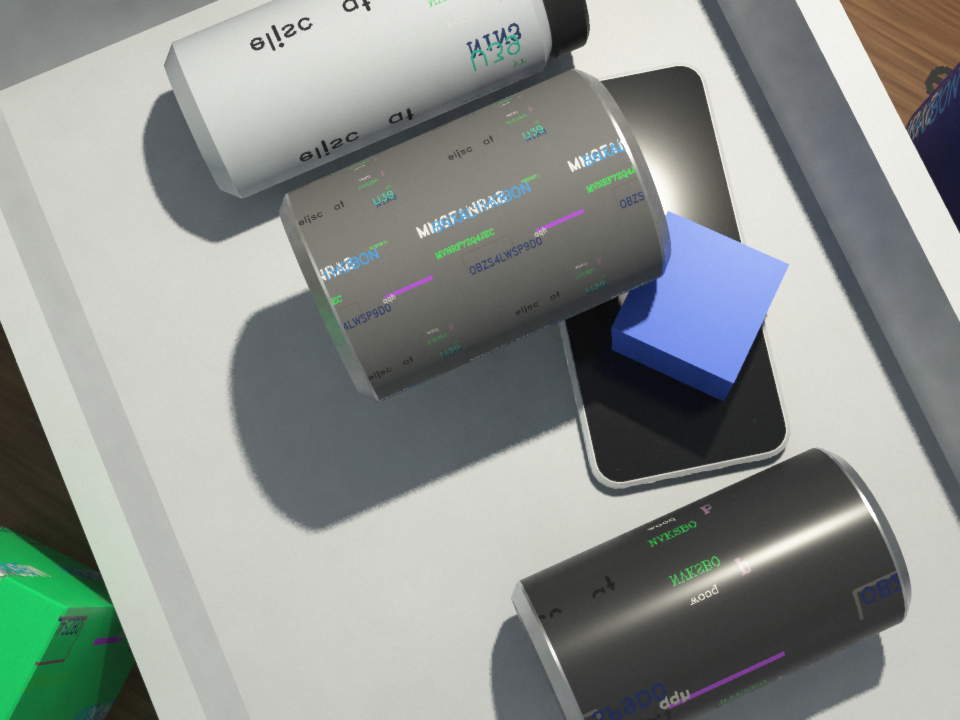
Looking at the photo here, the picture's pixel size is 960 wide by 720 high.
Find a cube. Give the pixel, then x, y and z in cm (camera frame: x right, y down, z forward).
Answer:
(699,308), at (7.4, -1.7, 48.3)

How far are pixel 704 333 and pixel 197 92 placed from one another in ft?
0.631

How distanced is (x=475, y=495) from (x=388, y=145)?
0.139 meters

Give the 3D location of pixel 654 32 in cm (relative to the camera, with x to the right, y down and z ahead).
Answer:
(6.8, -12.8, 55.9)

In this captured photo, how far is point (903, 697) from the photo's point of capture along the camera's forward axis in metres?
0.517

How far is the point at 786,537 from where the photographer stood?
462 mm

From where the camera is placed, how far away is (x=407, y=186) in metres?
0.436

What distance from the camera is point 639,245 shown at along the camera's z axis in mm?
443

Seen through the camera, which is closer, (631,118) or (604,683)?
(604,683)

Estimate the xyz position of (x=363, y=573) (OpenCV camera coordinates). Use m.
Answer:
(-0.043, 0.078, 0.524)

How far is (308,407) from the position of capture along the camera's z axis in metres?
0.534

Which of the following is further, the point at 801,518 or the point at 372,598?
the point at 372,598

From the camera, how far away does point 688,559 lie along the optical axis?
46.4 cm

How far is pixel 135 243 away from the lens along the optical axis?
54.4cm

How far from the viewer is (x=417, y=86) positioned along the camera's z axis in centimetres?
50.5

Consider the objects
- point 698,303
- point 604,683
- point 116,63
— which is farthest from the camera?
point 116,63

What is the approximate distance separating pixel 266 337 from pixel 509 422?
97mm

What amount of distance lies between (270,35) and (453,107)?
73mm
